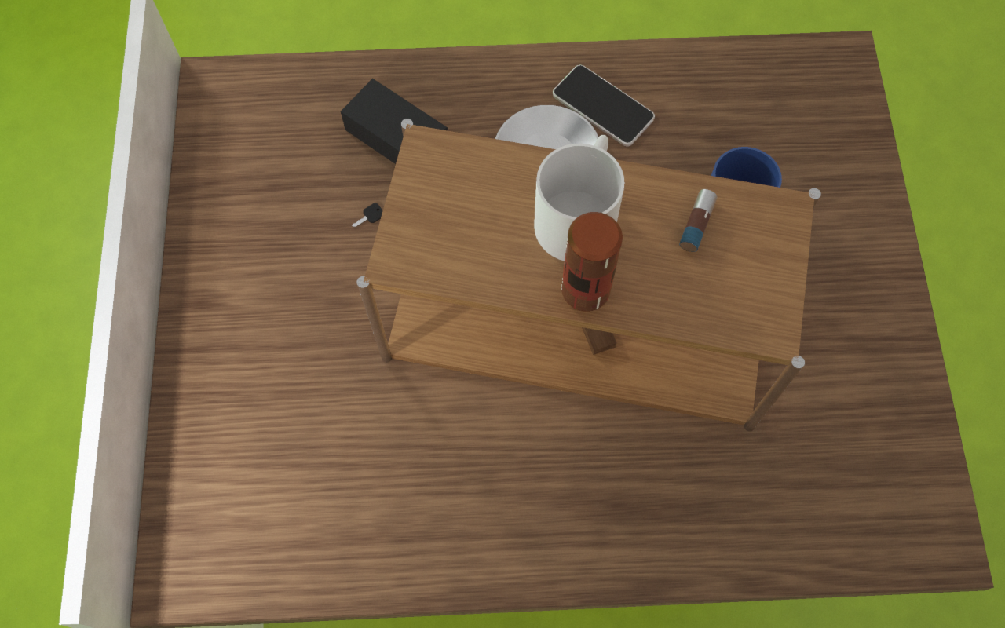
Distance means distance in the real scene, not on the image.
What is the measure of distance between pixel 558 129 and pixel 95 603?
2.794 feet

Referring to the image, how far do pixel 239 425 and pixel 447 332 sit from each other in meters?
0.289

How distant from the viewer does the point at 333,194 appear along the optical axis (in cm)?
144.6

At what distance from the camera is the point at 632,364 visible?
1332 mm

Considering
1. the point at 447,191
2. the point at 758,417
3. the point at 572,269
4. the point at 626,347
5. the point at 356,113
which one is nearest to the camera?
the point at 572,269

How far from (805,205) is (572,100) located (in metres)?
0.447

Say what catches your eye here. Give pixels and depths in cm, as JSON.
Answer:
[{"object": "mug", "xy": [575, 191], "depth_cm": 116.9}, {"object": "battery", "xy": [698, 220], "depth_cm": 113.5}]

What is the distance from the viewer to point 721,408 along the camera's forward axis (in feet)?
4.296

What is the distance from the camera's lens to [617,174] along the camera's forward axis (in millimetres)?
1080

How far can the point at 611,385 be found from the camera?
1.322m

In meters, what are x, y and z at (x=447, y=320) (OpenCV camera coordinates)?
(-0.071, 0.009, 1.357)

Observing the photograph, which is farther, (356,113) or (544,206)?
(356,113)

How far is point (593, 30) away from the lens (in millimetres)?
2456

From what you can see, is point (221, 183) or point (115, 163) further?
point (221, 183)

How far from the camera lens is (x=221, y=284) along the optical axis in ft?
4.573

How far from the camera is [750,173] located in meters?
1.401

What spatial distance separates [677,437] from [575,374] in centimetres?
15.1

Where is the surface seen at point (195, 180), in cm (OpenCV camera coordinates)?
(-43.0, -18.7, 145.5)
